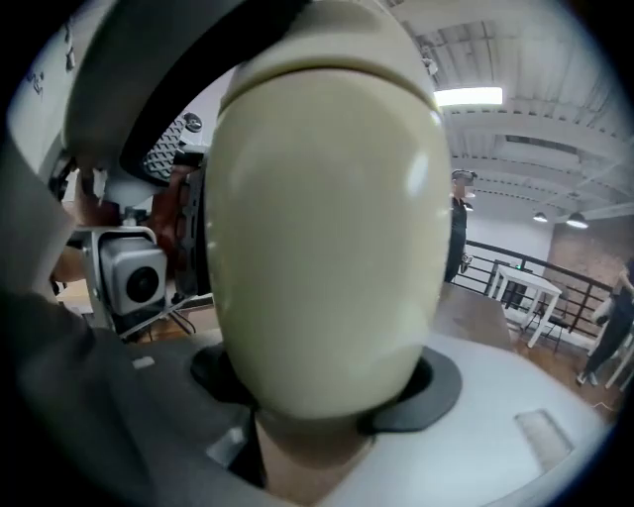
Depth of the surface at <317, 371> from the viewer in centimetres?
5.6 centimetres
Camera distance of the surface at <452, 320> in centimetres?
44.8 centimetres
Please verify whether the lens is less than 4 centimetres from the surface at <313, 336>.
no
